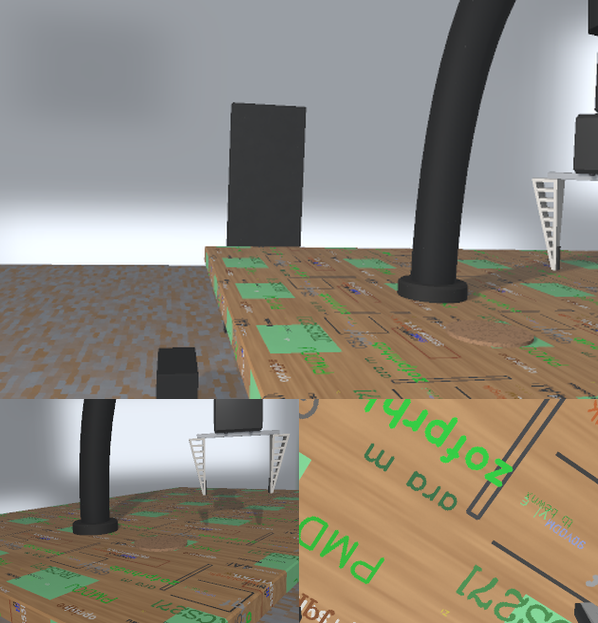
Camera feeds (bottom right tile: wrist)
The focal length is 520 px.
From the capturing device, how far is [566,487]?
0.801ft

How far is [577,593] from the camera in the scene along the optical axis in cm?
25.9

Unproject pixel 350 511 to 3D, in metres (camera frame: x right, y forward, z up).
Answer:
(-0.046, 0.244, 0.000)

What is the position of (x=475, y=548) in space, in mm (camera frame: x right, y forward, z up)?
(13, 251, -18)

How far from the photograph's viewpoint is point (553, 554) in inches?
9.96

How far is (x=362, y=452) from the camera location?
0.237m

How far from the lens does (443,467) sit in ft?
0.787

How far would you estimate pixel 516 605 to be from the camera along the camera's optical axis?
0.260 m

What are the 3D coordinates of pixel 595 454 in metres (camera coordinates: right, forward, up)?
(0.067, 0.240, 0.026)

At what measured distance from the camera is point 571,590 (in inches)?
10.18

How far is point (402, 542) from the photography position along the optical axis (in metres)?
0.249

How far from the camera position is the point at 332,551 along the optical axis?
250 mm
